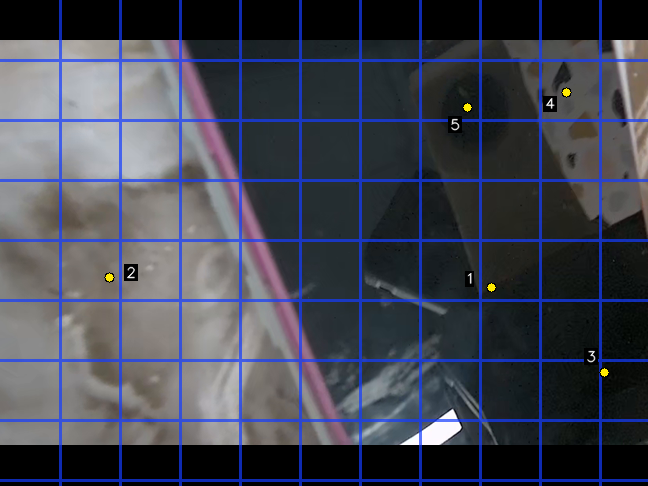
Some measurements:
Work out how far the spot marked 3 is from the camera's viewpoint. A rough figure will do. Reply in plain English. It's 10 centimeters away.
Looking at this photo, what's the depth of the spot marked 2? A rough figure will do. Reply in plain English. Its depth is about 9 centimeters.
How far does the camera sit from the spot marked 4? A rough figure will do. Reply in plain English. Its depth is about 10 centimeters.
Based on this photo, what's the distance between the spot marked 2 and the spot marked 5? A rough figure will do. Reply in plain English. Estimated: 6 centimeters.
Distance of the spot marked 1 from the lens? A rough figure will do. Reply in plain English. 9 centimeters, roughly.
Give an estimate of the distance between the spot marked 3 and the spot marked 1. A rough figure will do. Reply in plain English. approx 3 centimeters
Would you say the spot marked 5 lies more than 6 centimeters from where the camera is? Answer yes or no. Yes.
